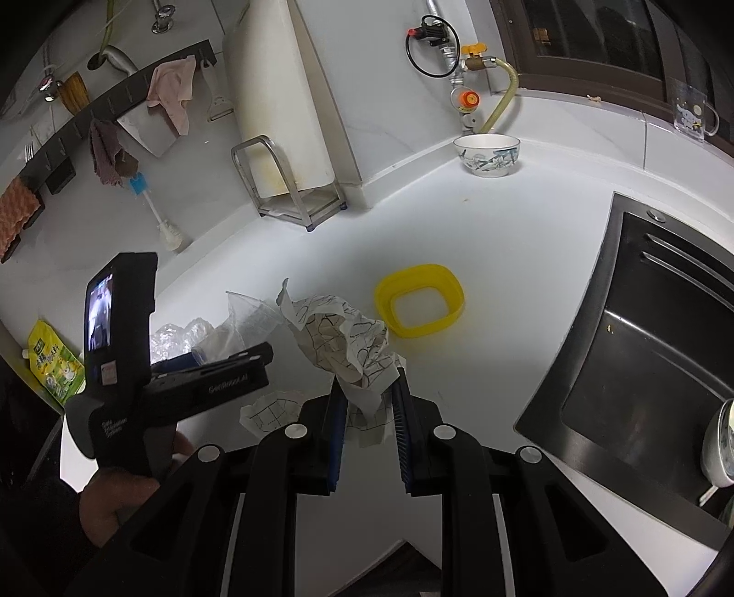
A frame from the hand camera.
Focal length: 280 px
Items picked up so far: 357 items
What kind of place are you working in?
A kitchen, at a counter
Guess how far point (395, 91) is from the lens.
About 36.0 cm.
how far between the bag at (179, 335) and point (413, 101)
About 50.9 cm.
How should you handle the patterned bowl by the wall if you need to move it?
Grip gently and keep it level
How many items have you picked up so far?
I have picked up 357 items so far.
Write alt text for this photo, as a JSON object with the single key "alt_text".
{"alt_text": "A black two-fingered gripper holds a crumpled piece of patterned white material over a white counter, with a yellow container and a dark sink nearby."}
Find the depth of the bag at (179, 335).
About 26.2 cm.
